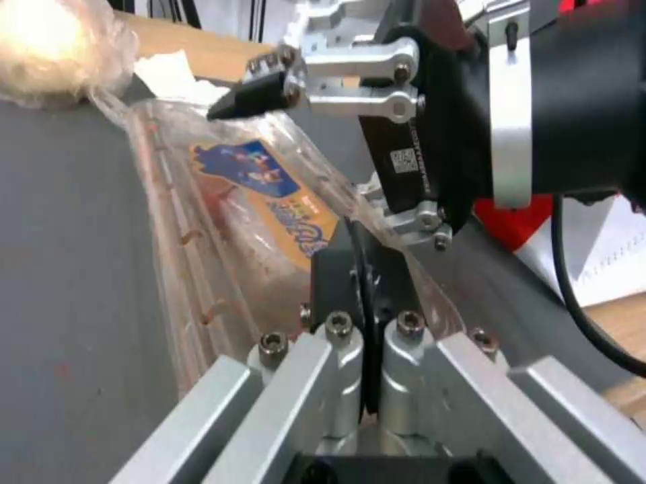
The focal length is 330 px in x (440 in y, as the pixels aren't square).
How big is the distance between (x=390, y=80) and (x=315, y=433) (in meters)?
0.09

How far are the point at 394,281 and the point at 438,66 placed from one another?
0.06 m

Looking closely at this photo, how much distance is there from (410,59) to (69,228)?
0.576 feet

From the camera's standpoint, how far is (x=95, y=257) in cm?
16.0

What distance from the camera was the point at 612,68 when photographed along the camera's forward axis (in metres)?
0.10

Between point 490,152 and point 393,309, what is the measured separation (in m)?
0.06

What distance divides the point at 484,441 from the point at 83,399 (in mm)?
127

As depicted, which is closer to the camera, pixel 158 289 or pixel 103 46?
pixel 158 289

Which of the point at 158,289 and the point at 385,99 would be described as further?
the point at 158,289

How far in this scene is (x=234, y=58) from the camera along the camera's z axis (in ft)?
1.72

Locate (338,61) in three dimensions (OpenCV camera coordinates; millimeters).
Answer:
(6, -48, 114)

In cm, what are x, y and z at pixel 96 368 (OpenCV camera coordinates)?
(-8.5, 3.5, 12.3)

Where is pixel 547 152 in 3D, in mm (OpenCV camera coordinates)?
(75, -23, 108)

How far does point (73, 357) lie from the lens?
12.3 centimetres

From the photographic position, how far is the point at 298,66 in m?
0.12

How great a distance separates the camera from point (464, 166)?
133 mm

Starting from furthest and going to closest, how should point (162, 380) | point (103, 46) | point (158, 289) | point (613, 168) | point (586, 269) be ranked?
1. point (103, 46)
2. point (586, 269)
3. point (158, 289)
4. point (162, 380)
5. point (613, 168)

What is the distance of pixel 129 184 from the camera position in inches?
8.17

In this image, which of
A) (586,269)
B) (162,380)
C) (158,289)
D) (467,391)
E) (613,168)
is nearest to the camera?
(467,391)

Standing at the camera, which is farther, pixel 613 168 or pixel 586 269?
pixel 586 269

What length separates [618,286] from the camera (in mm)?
238

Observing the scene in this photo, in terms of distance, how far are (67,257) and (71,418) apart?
0.234 ft

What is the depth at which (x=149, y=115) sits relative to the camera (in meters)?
0.26
